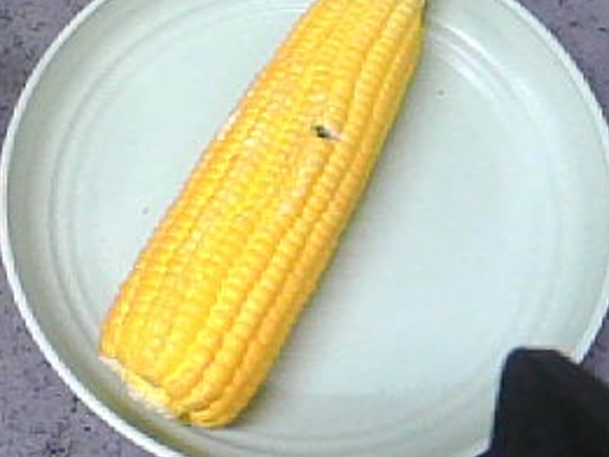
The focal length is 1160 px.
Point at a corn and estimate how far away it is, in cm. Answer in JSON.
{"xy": [201, 318], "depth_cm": 32.5}
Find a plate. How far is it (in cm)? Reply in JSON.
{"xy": [481, 245], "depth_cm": 37.1}
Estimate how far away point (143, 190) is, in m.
0.390
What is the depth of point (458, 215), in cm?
37.7
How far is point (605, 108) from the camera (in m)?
0.403
